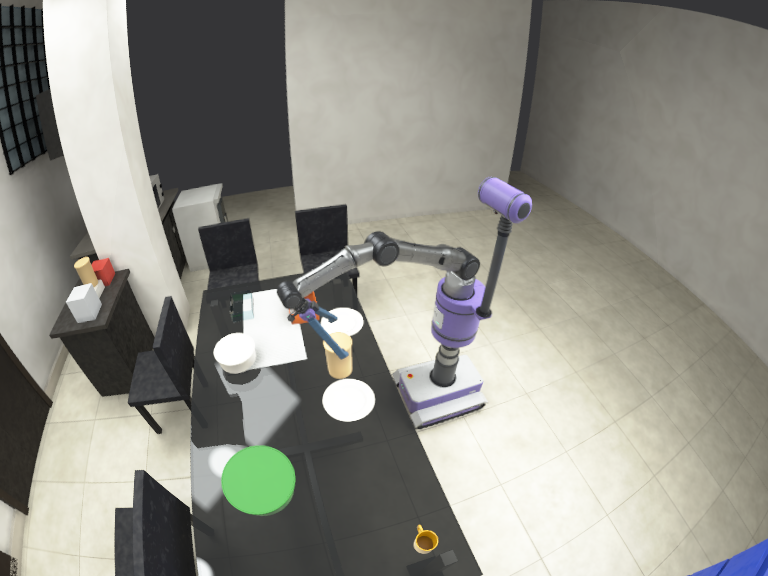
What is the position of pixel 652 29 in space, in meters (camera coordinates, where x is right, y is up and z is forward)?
(4.082, 3.930, 3.120)

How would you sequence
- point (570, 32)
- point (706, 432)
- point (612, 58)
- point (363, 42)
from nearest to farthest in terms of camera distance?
point (706, 432) < point (363, 42) < point (612, 58) < point (570, 32)

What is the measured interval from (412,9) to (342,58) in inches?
42.28

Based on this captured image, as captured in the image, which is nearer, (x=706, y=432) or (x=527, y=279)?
(x=706, y=432)

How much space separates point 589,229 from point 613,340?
275.4cm

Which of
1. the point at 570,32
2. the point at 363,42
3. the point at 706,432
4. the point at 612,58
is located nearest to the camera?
the point at 706,432

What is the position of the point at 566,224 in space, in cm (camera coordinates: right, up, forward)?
(301.6, 104.9, 516.8)

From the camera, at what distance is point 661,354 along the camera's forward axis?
2.871 m

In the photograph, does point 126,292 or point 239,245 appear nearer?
point 126,292

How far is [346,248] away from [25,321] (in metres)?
3.229

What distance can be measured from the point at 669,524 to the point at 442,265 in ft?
8.450

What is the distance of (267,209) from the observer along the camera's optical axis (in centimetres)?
517.5

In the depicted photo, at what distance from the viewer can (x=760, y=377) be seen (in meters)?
2.420

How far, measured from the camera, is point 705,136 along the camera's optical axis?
302.5 cm

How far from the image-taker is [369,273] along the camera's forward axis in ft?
12.664

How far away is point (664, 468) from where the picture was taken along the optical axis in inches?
74.22

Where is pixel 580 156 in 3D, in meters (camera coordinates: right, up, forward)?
(3.678, 2.462, 5.504)

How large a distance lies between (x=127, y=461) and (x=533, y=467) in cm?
296.7

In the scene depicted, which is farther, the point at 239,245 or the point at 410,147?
the point at 410,147

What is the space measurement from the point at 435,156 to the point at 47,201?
4923mm

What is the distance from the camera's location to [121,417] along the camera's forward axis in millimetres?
2168

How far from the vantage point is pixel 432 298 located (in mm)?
3542

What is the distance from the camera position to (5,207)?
1.738m
